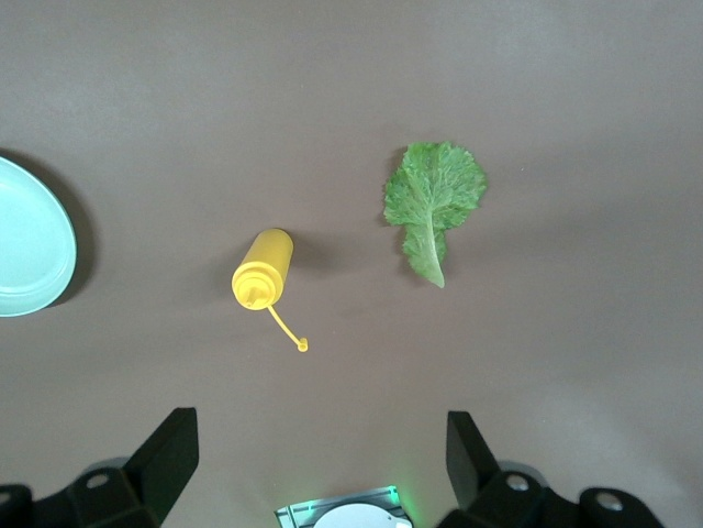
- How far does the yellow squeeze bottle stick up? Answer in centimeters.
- 15.4 cm.
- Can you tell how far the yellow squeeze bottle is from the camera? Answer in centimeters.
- 38.4 cm.
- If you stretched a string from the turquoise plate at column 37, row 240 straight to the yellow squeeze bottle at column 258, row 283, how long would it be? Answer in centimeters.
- 31.5 cm.
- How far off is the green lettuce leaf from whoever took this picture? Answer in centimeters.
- 49.5 cm.
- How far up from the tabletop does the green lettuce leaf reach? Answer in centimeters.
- 3.2 cm.
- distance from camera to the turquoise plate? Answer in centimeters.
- 50.0 cm.
